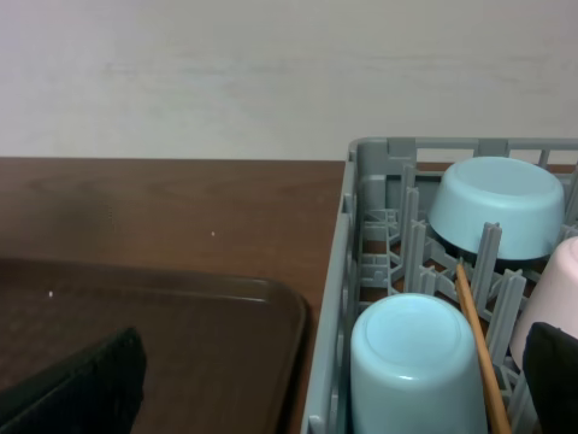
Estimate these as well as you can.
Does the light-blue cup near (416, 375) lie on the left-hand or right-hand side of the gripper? right
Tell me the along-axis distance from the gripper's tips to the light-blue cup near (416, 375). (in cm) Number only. 4.6
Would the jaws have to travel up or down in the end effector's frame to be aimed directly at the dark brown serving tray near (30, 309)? down
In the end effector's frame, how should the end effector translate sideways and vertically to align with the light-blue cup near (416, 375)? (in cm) right by 3.7 / down by 5.4
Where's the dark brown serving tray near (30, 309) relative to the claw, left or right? left
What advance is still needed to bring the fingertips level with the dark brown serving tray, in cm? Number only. 20.6
